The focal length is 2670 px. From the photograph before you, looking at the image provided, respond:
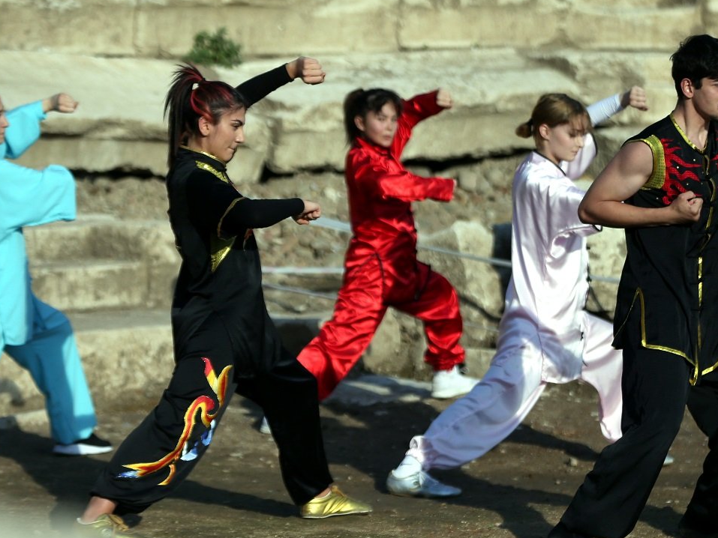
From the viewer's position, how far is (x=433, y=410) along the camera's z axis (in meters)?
13.3

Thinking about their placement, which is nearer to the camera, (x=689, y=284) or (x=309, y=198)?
(x=689, y=284)

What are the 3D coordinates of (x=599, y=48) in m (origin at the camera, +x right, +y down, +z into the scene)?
(1.89, -1.73, 20.94)

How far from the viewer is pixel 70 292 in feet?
46.8

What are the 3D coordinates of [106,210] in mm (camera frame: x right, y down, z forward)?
(-1540, -360, 16359)

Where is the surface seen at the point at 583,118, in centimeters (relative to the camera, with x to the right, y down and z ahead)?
(92, -62, 1096)

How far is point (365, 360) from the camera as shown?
14.5 meters

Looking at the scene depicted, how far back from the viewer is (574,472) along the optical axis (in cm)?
1172

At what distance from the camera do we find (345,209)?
17687mm

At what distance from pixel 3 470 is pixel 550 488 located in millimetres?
2281

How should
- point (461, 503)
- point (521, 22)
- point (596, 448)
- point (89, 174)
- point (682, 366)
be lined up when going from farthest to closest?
point (521, 22) > point (89, 174) > point (596, 448) > point (461, 503) > point (682, 366)

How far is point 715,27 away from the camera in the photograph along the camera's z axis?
69.7 ft

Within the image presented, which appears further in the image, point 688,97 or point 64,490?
point 64,490

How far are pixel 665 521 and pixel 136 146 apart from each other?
7.75 meters

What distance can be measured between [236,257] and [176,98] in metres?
0.59

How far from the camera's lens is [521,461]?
39.5 feet

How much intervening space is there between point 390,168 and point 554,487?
1893 mm

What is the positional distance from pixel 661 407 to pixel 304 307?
7080mm

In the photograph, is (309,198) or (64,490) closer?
(64,490)

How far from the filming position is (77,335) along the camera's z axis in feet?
42.7

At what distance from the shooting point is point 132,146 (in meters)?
16.8

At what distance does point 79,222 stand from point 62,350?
156 inches

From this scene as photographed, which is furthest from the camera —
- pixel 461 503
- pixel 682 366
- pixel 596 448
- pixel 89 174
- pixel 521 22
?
pixel 521 22
